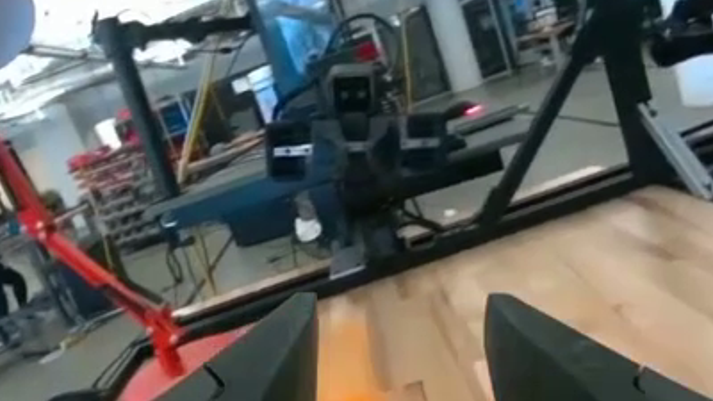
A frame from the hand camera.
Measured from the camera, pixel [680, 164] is 0.559 meters away.
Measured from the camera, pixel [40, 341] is 3.193 meters away.
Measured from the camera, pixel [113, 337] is 2.880 meters away.
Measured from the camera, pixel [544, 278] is 0.463 meters away.
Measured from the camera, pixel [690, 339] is 0.342 meters away.
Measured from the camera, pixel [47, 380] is 2.635 meters away.
